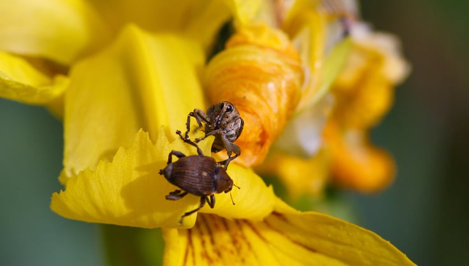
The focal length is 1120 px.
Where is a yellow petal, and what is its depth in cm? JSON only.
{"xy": [150, 188], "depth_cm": 6.7}
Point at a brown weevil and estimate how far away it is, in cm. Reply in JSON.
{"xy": [196, 177], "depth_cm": 6.5}
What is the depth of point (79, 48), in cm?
8.5
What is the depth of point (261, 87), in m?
0.07
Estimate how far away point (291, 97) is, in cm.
7.6
